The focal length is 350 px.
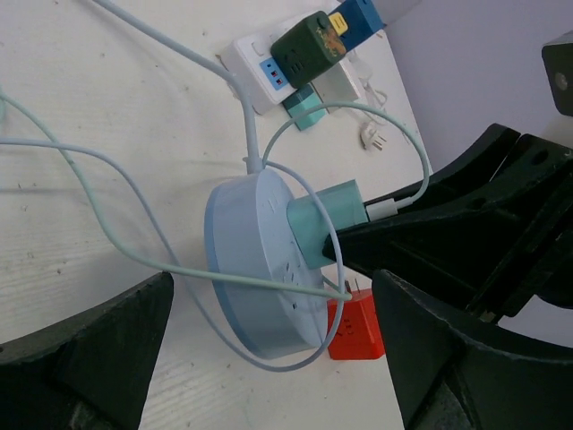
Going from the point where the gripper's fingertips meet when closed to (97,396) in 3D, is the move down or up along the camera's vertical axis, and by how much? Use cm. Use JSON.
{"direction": "down", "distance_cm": 2.1}

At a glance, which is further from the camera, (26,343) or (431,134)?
(431,134)

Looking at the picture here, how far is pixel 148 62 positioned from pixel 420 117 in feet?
2.216

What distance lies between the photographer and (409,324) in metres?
0.105

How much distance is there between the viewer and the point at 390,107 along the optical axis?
2.267 ft

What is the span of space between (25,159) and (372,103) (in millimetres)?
541

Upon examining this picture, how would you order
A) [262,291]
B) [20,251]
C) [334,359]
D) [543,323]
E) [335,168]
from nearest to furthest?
[262,291] < [20,251] < [334,359] < [335,168] < [543,323]

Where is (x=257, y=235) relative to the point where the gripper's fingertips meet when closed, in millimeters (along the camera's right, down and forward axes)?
(-7, -17, 2)

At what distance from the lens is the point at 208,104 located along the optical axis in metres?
0.347

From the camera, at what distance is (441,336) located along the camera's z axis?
3.32 inches

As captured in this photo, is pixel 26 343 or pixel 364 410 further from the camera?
pixel 364 410

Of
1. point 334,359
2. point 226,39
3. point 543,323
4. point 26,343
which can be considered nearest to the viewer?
point 26,343

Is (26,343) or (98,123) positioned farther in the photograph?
(98,123)

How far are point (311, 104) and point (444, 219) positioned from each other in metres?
0.303

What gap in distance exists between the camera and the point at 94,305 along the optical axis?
0.743ft

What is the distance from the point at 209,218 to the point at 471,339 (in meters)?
0.116

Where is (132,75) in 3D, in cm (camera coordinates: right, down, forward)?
(-13.6, -12.1, 29.4)

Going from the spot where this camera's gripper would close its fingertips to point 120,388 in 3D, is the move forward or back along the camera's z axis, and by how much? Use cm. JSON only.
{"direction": "back", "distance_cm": 4.8}

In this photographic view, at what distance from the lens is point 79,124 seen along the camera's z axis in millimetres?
251

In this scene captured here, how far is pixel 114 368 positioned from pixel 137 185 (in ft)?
0.652

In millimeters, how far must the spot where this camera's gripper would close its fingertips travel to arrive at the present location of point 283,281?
10

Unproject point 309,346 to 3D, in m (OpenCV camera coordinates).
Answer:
(0.008, 0.061, 0.165)

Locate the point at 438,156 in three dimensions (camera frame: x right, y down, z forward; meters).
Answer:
(0.337, -0.142, 0.802)

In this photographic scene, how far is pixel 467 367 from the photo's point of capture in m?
0.072

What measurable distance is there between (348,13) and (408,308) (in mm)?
491

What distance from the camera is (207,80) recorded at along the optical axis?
35.6 centimetres

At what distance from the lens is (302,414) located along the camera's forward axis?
32.2 cm
